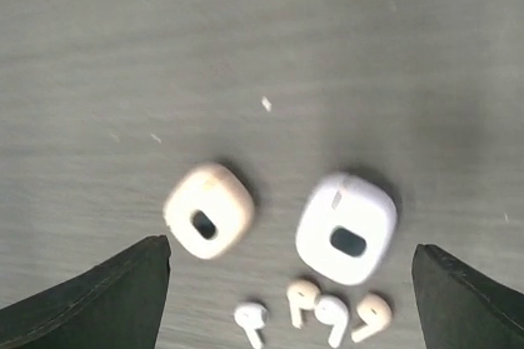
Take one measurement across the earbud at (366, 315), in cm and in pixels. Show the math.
Real size ≈ 1.8 cm
Opposite edges: (360, 303), (376, 333)
Apparent size = √((376 - 360)² + (333 - 303)²) = 34 px
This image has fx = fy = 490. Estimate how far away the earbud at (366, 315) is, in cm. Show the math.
Depth = focal length · real size / apparent size = 490 · 1.8 / 34 = 25.9 cm
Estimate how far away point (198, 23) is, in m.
0.270
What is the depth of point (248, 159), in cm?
27.7
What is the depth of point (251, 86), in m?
0.265
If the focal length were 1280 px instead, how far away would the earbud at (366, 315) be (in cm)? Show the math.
Depth = focal length · real size / apparent size = 1280 · 1.8 / 34 = 67.8 cm
